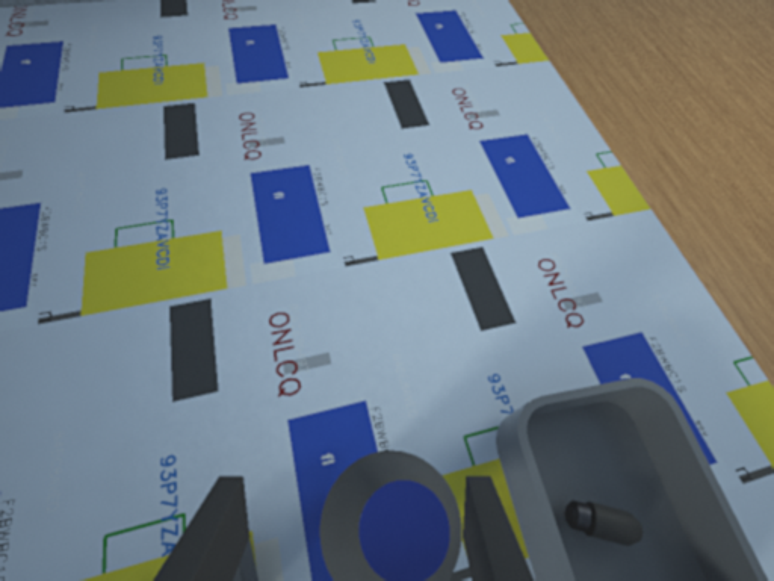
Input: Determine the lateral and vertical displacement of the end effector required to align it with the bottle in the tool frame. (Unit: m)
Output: 0.011 m to the right and 0.010 m down, then it's aligned.
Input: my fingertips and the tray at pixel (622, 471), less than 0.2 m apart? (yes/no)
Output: No
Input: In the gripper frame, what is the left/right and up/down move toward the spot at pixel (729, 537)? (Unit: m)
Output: 0.229 m to the right and 0.123 m down, roughly.
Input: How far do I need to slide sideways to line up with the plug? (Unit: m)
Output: 0.156 m to the right to line up with the plug.
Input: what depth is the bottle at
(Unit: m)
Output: About 0.138 m from the camera.
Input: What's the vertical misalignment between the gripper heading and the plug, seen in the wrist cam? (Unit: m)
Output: Move 0.125 m down.
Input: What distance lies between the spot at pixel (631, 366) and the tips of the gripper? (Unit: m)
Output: About 0.323 m.
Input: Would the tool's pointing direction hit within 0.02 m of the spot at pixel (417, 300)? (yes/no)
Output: No
